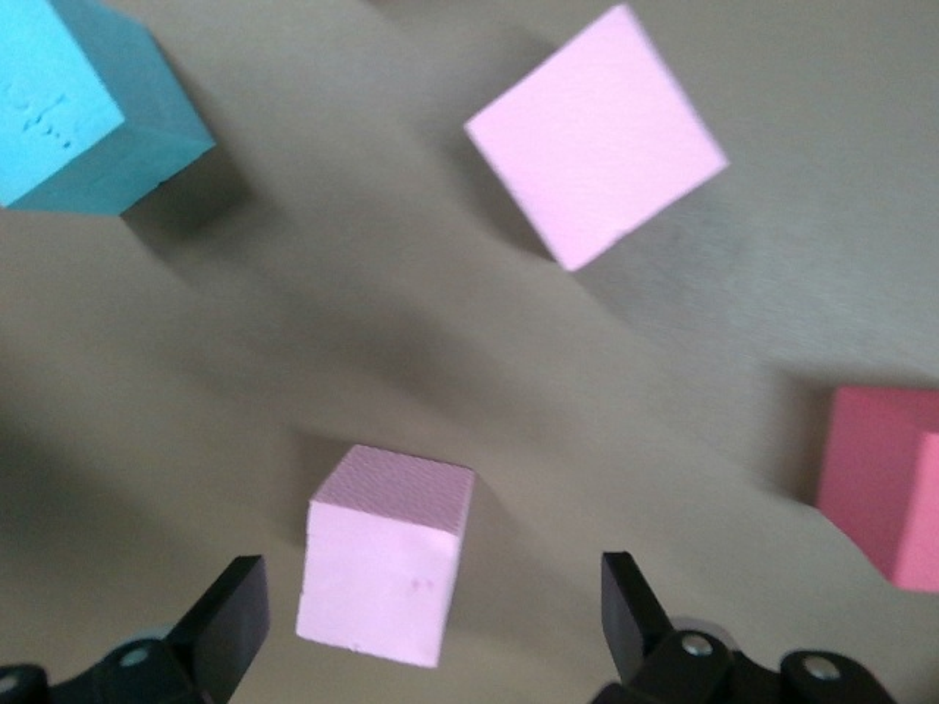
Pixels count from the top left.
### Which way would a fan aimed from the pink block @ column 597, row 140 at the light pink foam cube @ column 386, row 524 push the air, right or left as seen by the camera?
Left

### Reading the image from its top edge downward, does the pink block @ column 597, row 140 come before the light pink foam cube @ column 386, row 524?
Yes

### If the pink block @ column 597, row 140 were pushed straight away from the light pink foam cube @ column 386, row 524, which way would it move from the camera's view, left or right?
Right

